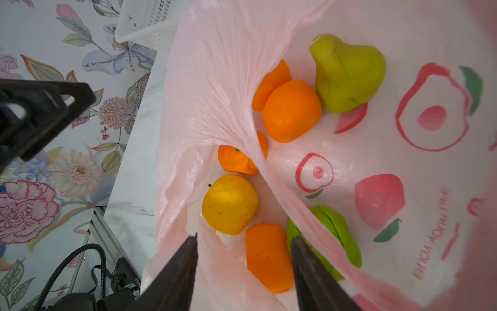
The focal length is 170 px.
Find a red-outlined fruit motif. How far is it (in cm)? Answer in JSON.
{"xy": [314, 174], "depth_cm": 23.1}
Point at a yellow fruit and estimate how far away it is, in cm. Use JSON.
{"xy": [230, 205], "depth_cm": 21.9}
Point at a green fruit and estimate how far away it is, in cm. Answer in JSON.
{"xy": [351, 67], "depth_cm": 17.6}
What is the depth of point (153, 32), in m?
0.323
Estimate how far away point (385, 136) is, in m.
0.201
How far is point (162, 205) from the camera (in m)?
0.150
